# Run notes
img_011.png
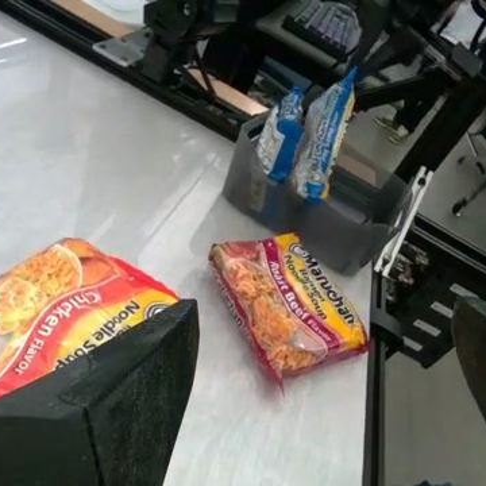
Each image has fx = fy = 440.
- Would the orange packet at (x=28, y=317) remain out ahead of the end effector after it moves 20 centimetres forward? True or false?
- False
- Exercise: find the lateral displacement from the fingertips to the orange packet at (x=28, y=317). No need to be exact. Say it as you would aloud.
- Sixteen centimetres left
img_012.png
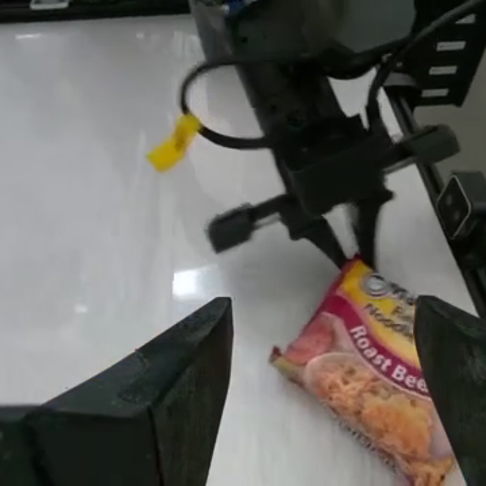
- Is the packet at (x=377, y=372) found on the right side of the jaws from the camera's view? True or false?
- True
